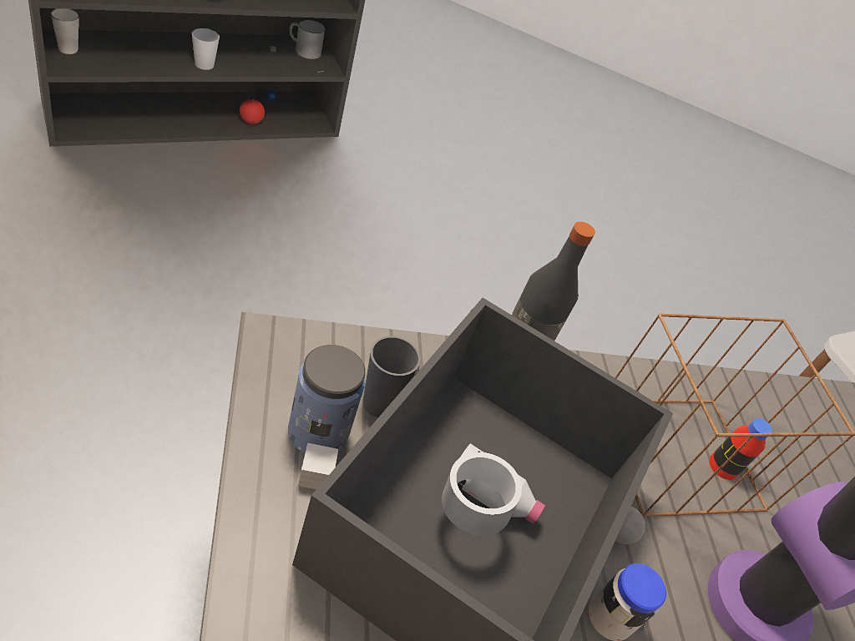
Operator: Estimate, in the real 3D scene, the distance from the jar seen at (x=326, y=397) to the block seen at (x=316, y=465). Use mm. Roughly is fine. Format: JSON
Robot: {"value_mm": 101}
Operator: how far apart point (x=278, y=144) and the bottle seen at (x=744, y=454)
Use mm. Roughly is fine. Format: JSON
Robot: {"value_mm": 1885}
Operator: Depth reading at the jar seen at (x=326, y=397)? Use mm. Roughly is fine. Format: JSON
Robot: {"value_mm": 946}
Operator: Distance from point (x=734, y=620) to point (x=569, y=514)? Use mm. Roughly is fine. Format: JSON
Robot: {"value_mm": 245}
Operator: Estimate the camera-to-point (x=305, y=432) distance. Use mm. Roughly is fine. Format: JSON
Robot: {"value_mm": 1004}
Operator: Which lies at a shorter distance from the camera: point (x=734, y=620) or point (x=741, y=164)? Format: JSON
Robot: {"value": "point (x=734, y=620)"}
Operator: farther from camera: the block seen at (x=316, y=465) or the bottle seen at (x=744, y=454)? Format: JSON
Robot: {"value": "bottle"}
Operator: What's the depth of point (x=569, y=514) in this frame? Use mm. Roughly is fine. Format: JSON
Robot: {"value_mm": 1077}
